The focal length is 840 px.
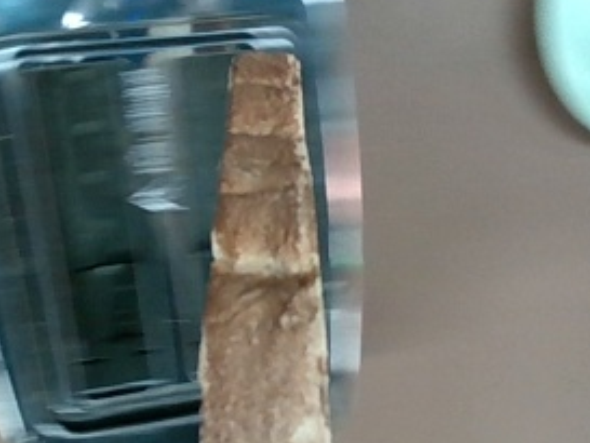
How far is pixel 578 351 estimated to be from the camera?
615 millimetres

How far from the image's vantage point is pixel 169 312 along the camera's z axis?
34.7 centimetres

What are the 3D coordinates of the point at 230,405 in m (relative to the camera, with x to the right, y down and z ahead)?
(-0.009, 0.026, 0.118)

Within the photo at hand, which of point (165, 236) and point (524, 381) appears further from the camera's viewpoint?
point (524, 381)

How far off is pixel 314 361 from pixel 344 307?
25.4 centimetres

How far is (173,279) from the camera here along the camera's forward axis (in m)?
0.34

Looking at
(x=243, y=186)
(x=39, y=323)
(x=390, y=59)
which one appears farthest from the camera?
(x=390, y=59)

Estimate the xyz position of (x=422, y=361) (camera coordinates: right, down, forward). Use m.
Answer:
(0.091, 0.100, 0.591)

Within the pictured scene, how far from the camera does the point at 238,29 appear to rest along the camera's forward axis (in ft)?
1.02

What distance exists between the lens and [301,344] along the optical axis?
12.0 centimetres

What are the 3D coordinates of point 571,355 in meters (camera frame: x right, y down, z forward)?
(0.207, 0.100, 0.615)

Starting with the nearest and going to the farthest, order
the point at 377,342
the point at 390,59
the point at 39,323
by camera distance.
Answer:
1. the point at 39,323
2. the point at 390,59
3. the point at 377,342

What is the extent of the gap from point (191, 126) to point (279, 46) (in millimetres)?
45

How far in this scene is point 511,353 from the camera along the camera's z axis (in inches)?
23.76

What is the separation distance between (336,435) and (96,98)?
1.190 ft

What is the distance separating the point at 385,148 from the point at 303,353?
423 mm

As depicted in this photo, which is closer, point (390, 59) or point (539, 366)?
point (390, 59)

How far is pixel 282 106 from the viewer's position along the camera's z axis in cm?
16.0

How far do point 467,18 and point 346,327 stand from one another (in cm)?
23.7

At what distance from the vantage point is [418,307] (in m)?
0.58

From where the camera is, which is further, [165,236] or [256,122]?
[165,236]

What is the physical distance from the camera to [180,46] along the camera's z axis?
0.31 metres
